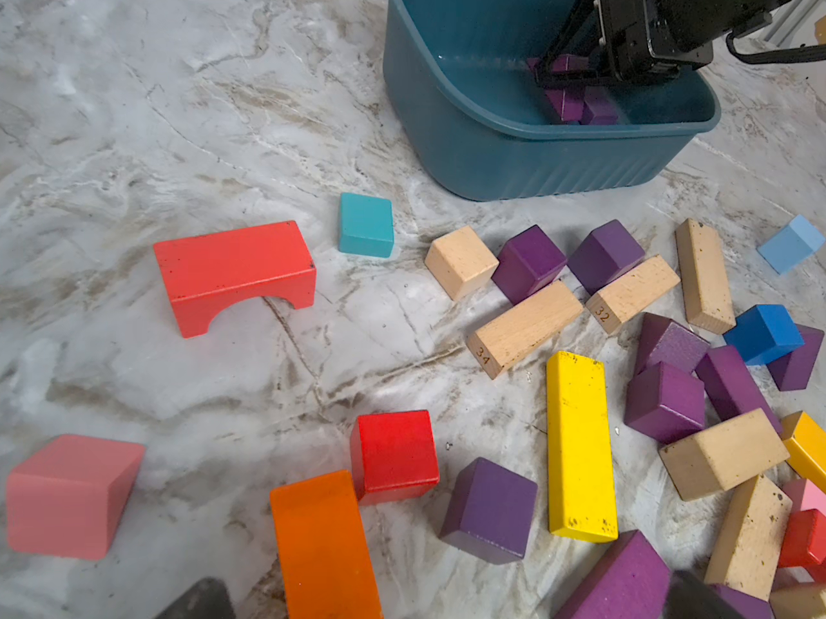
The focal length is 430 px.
After a 90-degree clockwise rotation of the image, is the orange bar near (327, 572) positioned below or above the purple bar near (613, 605)? Answer in JSON.
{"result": "above"}
If a robot that mixes up left and right were told to grab the one on the right in this view, which of the purple bar near (613, 605) or the orange bar near (327, 572) would it grab? Answer in JSON.
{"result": "the orange bar"}
